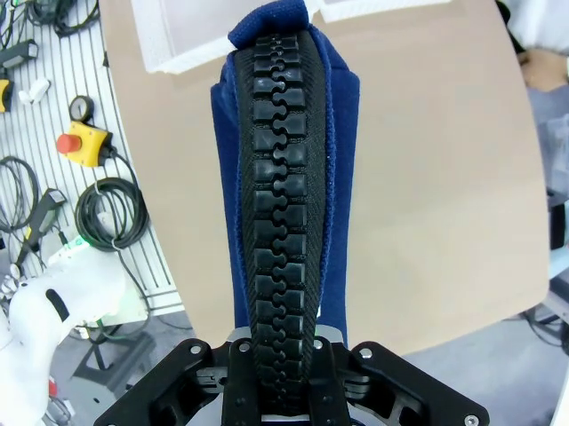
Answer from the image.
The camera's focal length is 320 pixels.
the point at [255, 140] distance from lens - 7 centimetres
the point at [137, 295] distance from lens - 61 centimetres
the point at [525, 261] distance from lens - 41 centimetres
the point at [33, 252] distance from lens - 61 centimetres
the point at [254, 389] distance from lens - 8 centimetres
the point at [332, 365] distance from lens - 9 centimetres
